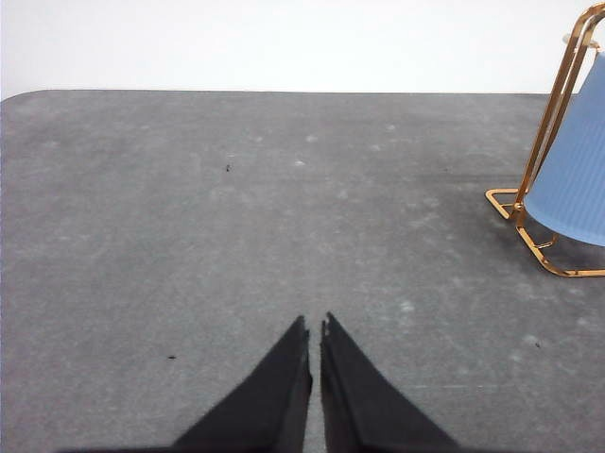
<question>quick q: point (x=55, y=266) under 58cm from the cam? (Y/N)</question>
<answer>Y</answer>
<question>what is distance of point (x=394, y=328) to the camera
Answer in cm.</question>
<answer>27.4cm</answer>
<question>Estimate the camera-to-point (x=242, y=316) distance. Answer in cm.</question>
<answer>28.0cm</answer>
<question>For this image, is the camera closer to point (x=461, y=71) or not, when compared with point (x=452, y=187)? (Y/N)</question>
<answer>N</answer>
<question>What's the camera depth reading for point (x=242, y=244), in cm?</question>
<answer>34.5cm</answer>
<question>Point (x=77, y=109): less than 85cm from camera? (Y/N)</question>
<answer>Y</answer>
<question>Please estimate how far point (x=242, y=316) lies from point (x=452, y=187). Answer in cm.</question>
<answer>26.3cm</answer>
